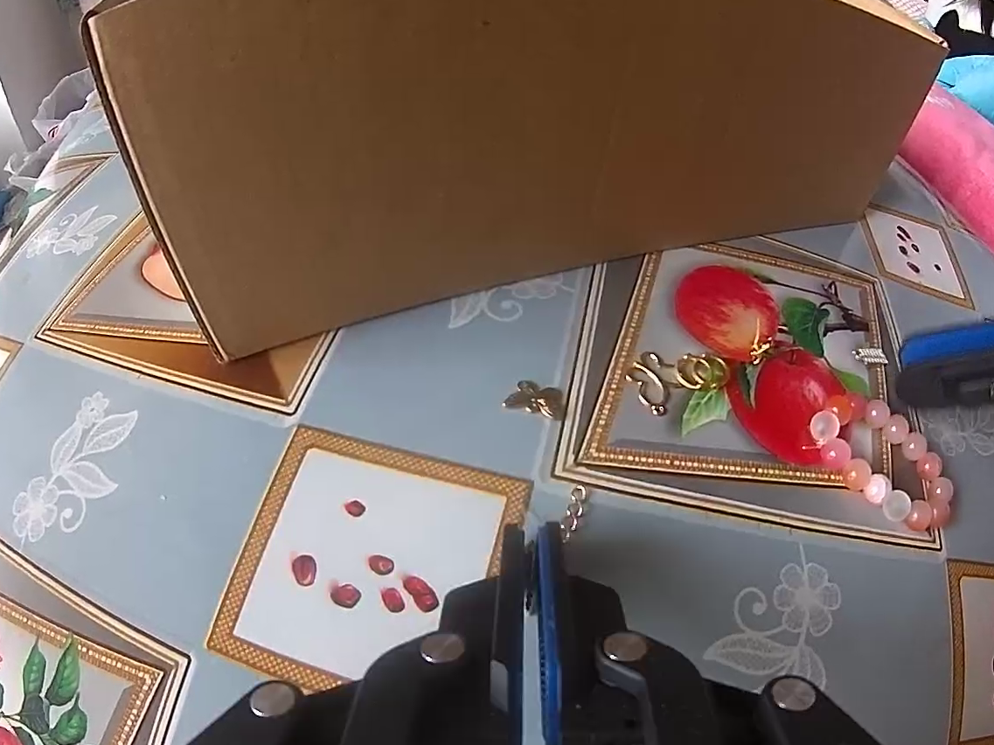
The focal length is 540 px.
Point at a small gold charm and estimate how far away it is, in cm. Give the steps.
Position in the image: (534, 400)
Edges: (510, 392), (564, 405)
Span in the image = √((564 − 510)² + (405 − 392)²) = 56 px
Physical span ≈ 1.6 cm
Distance from the camera = focal length × physical span ÷ span in the image = 540 × 1.6 ÷ 56 = 15.4 cm
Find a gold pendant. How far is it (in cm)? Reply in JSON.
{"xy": [683, 375], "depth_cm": 16.9}
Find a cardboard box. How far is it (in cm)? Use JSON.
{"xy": [503, 133], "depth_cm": 13.3}
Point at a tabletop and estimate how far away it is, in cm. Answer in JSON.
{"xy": [434, 369], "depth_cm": 16.3}
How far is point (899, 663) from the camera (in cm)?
11.9
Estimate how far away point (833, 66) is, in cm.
14.5
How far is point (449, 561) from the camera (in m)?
0.132
